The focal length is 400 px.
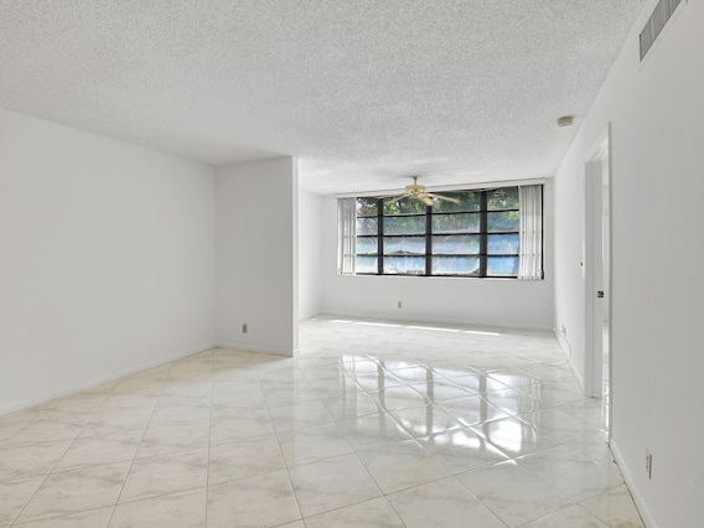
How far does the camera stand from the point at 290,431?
116 inches

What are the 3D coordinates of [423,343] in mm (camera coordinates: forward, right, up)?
(5654, 1020, -1134)

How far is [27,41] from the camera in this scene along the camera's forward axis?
2310 mm

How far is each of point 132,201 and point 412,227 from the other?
478cm

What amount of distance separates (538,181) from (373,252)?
326cm

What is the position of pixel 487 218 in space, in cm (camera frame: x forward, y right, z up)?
(703, 242, 80)

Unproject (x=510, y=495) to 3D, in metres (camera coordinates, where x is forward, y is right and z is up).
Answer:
(2.11, 0.85, -1.24)

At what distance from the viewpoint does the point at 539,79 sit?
2.70 metres

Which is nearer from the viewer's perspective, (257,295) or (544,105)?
(544,105)

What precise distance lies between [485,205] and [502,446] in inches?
202

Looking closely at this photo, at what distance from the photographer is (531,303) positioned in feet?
21.5

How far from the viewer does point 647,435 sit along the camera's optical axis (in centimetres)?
185

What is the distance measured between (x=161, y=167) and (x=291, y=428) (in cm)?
343

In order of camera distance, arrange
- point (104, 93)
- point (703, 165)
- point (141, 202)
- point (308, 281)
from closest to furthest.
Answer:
point (703, 165), point (104, 93), point (141, 202), point (308, 281)

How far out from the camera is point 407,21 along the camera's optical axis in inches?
79.3

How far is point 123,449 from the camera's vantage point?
2.74 m

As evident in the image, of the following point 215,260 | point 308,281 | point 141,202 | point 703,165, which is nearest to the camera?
point 703,165

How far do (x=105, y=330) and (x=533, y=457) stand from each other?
13.3 ft

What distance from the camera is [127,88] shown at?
2.94 m

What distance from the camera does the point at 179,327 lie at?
505cm

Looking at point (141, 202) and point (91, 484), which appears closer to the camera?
point (91, 484)

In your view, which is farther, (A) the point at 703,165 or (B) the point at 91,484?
(B) the point at 91,484

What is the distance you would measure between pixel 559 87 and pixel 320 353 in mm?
3867
